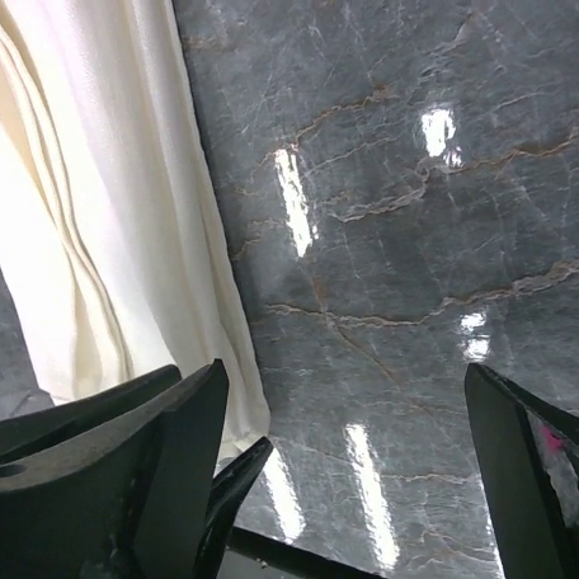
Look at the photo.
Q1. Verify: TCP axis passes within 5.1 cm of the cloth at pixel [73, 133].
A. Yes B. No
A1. B.

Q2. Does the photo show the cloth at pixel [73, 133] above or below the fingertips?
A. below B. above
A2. B.

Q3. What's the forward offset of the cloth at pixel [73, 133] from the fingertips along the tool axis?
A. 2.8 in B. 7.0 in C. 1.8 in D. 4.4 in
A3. D.

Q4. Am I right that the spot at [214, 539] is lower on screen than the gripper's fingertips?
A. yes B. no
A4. A.

